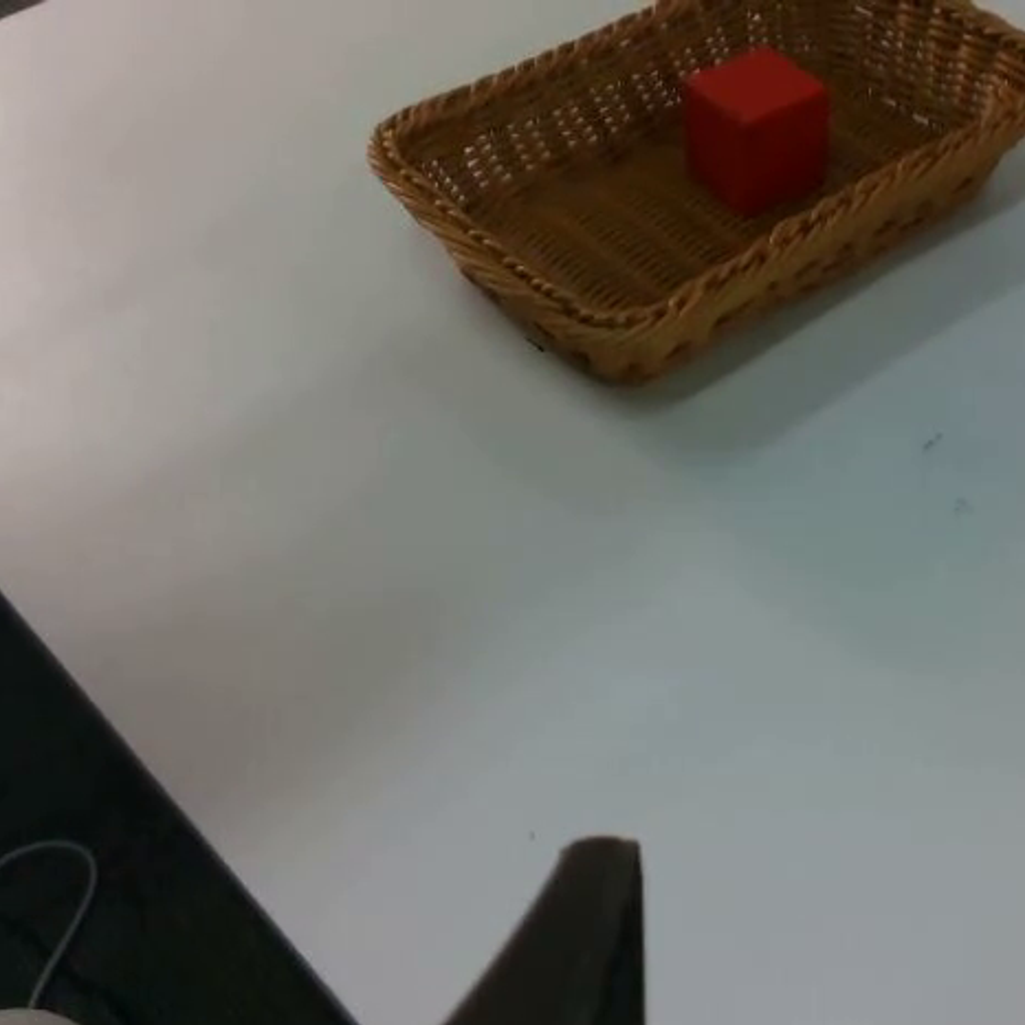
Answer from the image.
Prompt: Based on the image, is the red block at [755, 108] more than 9 cm across? Answer yes or no.
Response: no

Prompt: When the red block at [755, 108] is moved to the basket at [546, 166], does it go right or left in the photo?
Response: left

